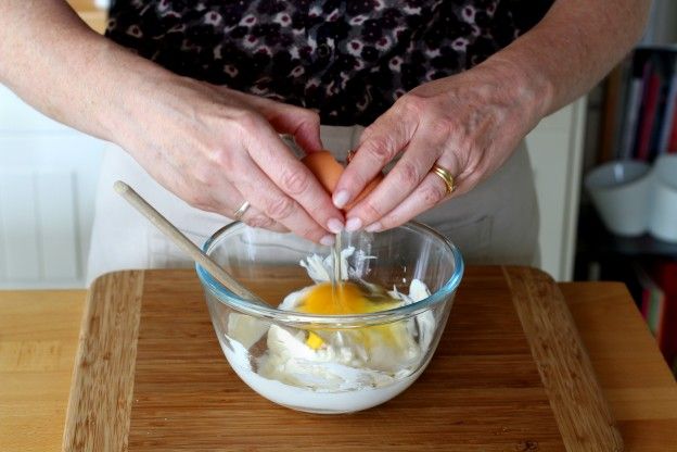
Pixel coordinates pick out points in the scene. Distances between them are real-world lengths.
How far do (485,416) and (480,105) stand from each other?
0.94ft

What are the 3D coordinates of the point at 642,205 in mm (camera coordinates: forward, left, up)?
(2109, -618, 41)

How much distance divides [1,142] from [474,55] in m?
1.04

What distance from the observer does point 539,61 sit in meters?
1.04

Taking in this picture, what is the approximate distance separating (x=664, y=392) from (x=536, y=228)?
340 millimetres

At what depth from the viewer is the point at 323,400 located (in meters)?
0.86

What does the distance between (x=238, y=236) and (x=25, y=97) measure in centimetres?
25

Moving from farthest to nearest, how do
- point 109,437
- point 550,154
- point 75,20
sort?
point 550,154
point 75,20
point 109,437

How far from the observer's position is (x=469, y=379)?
37.2 inches

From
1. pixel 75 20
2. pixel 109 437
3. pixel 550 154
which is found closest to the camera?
pixel 109 437

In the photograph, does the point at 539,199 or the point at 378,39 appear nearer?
the point at 378,39

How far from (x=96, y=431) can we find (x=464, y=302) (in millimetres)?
404

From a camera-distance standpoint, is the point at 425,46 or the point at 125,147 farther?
the point at 425,46

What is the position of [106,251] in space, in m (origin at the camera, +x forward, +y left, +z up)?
(1.22, 0.27, -0.03)

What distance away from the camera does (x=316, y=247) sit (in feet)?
3.48

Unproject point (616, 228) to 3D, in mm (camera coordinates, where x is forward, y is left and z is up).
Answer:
(2154, -577, -6)

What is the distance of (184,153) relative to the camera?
2.96 ft

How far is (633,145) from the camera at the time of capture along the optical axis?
215 centimetres

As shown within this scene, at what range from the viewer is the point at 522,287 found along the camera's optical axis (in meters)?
1.10

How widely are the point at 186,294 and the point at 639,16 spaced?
591 millimetres

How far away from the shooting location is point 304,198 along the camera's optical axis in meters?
0.88

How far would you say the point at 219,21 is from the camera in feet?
3.71

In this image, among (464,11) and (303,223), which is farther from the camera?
(464,11)
